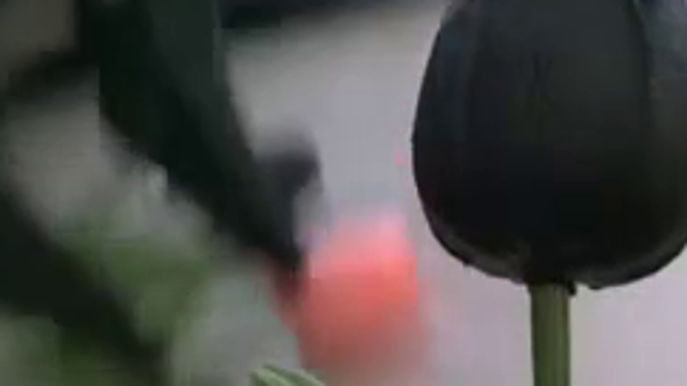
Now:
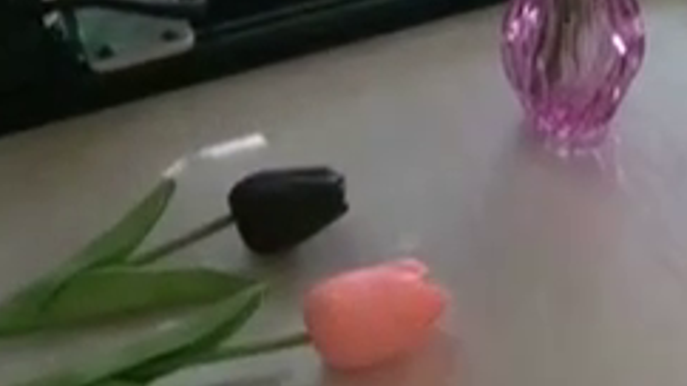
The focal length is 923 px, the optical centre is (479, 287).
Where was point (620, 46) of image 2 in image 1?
hidden
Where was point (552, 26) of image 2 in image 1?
hidden
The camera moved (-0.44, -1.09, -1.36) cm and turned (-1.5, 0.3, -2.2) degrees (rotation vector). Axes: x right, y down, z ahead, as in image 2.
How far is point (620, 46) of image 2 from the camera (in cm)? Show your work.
In image 1: hidden, so can't triangulate
Depth: about 38.7 cm
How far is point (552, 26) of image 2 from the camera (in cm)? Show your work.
In image 1: hidden, so can't triangulate
Depth: about 38.2 cm
